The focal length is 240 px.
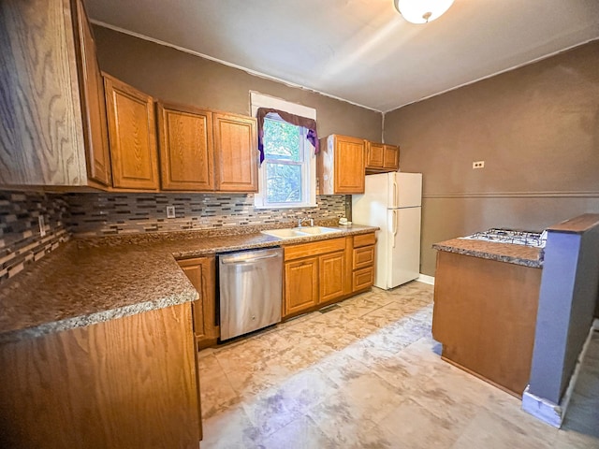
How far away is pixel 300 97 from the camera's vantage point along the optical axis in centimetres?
316

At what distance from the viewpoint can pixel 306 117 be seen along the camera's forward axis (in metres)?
3.21

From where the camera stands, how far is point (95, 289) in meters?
1.08

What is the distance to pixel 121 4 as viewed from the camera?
70.1 inches

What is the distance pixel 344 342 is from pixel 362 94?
313 cm

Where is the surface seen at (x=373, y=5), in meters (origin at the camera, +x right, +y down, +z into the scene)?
(0.55, -1.61, 1.78)

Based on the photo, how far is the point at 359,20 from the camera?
1.94 meters

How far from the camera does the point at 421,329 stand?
7.94 feet

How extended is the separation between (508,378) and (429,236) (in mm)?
2236

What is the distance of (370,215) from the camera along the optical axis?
348 centimetres

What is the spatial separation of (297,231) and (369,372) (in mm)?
1748

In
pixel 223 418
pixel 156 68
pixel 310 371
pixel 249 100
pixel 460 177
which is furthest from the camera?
pixel 460 177

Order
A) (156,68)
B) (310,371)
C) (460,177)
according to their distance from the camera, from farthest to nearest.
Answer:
(460,177), (156,68), (310,371)

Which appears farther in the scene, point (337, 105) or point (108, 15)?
point (337, 105)

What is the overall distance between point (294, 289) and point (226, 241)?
2.85 feet

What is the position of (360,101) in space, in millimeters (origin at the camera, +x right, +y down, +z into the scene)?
(912, -1830, 3613)

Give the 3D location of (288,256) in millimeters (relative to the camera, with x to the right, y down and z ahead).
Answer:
(-110, 329, 2479)

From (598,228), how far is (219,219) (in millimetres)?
3121

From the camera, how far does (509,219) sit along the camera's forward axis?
2.86 metres

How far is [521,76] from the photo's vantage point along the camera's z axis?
8.79 feet

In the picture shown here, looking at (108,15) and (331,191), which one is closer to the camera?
(108,15)

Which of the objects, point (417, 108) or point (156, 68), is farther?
point (417, 108)

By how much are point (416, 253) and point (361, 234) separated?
3.65 ft
